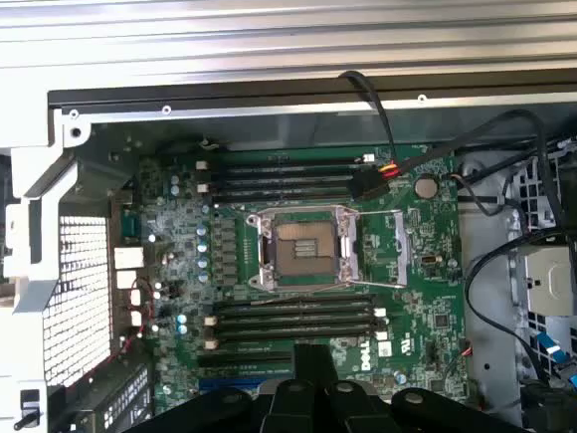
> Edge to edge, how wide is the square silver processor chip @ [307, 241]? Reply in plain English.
8.6 cm
